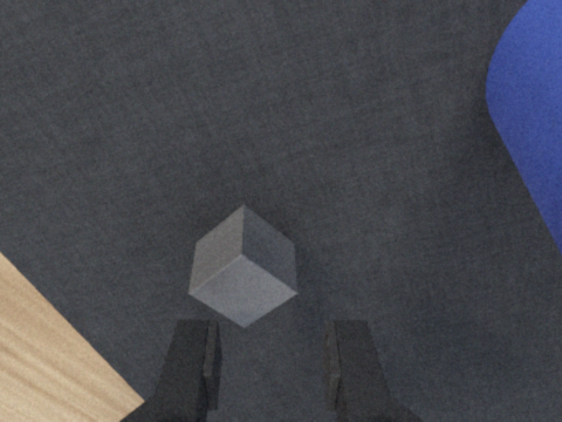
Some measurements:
[INFO] range to point (320, 257): 14.9 centimeters
[INFO] the block at (244, 267) observed depth: 12.2 centimeters
[INFO] nearer the camera, point (54, 202) or point (424, 340): Point (54, 202)
[INFO] more distant: point (527, 380) or point (323, 188): Point (527, 380)
[INFO] estimated depth of point (11, 270): 14.9 centimeters
[INFO] distance from point (11, 270) to the block at (244, 267): 8.1 centimeters
[INFO] spatial distance point (527, 380) to point (320, 257): 11.1 centimeters
